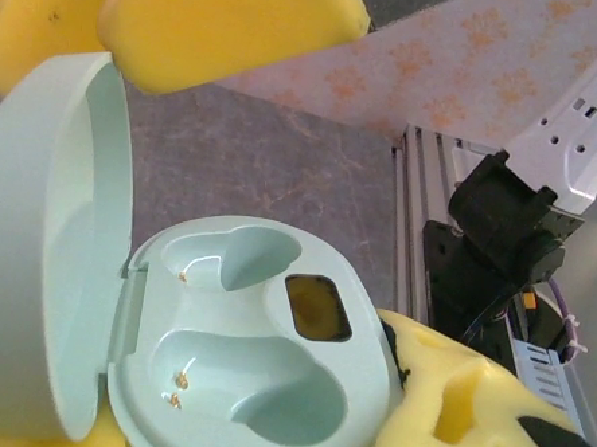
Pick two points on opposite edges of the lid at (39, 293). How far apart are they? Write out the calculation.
Actual span ≈ 4.6 cm
Edge pixels: (30, 436), (55, 57)
Apparent span = √((55 - 30)² + (436 - 57)²) = 380 px
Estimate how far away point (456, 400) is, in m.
0.068
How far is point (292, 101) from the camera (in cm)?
77.7
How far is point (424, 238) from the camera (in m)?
0.557
